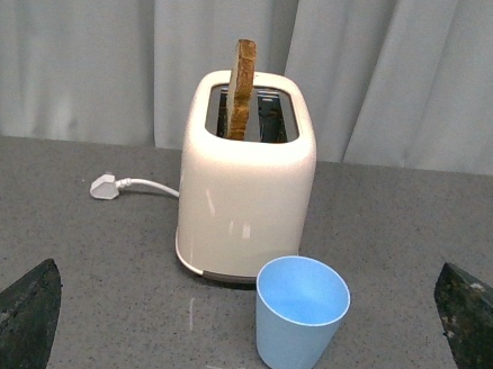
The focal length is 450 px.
Query: If a perception system reported the blue cup's side relative to the gripper in the camera view without error, which side would it report, left or right?
Result: Right.
Query: Nudging the blue cup sideways with fingers on its left side in the camera's view: toward the gripper or away from the gripper?
Result: Away from the gripper.
Query: Rotate this image 180 degrees: would the toaster then appear higher than the blue cup?
Result: No.
